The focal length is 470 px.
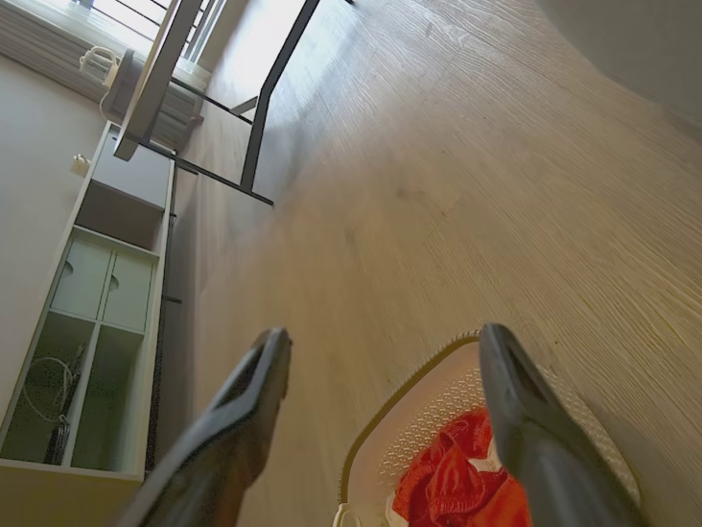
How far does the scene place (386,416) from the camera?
1.708 ft

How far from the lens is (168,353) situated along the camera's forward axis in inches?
79.42

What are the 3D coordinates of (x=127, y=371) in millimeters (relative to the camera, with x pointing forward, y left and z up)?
(1623, 741, -360)

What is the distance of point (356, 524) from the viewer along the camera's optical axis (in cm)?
54.1

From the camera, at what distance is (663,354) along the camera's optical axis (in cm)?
45.0

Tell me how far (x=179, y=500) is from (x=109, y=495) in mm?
1426

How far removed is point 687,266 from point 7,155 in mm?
2829

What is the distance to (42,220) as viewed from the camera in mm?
2230

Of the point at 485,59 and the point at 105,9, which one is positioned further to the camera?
the point at 105,9

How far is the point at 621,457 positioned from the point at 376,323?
1.599ft

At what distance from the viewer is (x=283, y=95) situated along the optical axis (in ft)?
6.074

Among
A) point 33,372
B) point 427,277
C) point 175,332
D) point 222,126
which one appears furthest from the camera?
point 222,126

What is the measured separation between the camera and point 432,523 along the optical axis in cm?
51.8

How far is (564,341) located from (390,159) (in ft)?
1.950

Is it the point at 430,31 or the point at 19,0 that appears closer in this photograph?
the point at 430,31

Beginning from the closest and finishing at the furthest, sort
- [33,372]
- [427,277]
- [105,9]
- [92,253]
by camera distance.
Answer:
1. [427,277]
2. [33,372]
3. [92,253]
4. [105,9]

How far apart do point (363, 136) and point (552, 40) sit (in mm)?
526

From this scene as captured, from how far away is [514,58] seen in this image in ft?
2.588

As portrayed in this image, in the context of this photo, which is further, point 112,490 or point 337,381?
point 112,490

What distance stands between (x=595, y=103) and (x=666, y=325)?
0.323m

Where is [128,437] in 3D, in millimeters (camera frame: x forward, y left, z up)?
(1374, 626, -490)

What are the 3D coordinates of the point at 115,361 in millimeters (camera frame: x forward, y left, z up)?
(1649, 792, -330)

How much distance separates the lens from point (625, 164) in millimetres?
551
